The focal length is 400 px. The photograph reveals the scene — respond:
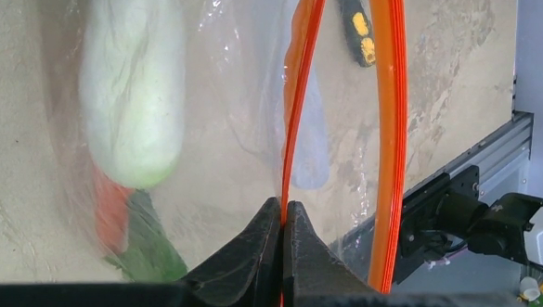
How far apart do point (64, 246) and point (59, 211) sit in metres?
0.029

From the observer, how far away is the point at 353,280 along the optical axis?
3.03 inches

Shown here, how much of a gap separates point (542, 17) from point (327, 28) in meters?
0.473

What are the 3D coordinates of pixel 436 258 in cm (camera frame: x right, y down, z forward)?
(26.8, 17.0, 63.2)

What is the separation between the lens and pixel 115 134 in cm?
23.5

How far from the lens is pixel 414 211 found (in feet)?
1.834

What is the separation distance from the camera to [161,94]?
0.767 ft

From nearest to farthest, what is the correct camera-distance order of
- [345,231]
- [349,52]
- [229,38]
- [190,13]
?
[190,13] < [229,38] < [349,52] < [345,231]

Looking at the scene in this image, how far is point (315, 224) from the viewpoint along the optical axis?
47.4 cm

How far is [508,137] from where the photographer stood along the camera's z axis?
2.257ft

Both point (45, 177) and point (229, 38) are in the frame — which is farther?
point (229, 38)

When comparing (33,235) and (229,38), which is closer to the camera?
(33,235)

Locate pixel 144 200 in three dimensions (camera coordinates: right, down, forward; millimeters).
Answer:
(-106, 40, 349)

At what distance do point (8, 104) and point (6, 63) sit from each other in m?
0.027

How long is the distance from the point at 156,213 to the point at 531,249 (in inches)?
17.00

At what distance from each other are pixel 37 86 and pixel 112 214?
0.113 meters

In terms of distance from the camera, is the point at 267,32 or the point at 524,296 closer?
the point at 267,32

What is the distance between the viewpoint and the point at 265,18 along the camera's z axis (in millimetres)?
365

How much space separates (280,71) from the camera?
38.9 cm

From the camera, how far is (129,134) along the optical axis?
0.771ft

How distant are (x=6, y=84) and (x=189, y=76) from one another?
0.413ft

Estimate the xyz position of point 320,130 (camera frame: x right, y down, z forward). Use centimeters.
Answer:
(5.5, -2.6, 43.9)

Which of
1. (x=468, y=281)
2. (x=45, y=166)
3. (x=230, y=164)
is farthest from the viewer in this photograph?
(x=468, y=281)
